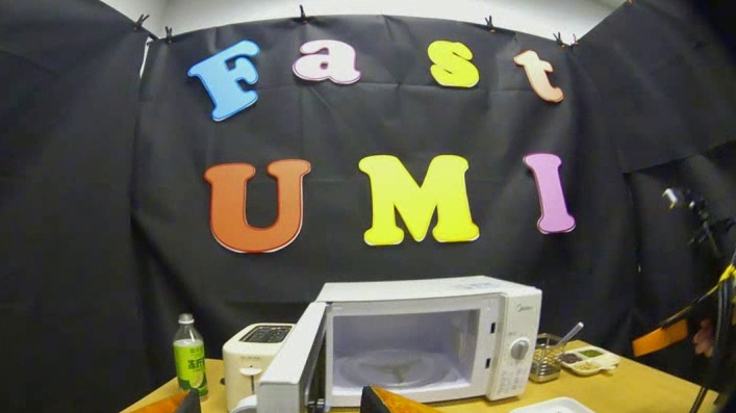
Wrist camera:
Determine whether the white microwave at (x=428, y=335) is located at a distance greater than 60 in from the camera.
No.
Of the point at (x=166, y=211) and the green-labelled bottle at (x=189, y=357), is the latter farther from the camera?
No.
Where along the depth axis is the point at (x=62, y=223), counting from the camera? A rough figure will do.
0.54 m or so.
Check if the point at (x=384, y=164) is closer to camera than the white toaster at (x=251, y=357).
No.
